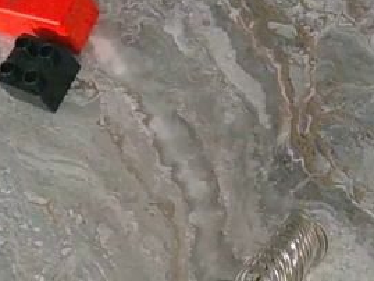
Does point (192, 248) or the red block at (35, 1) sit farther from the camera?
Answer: The red block at (35, 1).
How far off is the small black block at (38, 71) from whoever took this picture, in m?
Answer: 0.289 m.
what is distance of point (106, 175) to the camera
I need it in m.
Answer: 0.281 m.
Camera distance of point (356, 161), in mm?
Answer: 259 mm.
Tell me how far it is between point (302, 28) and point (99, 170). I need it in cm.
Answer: 13.1 cm.
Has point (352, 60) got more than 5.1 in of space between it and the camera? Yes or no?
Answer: Yes.
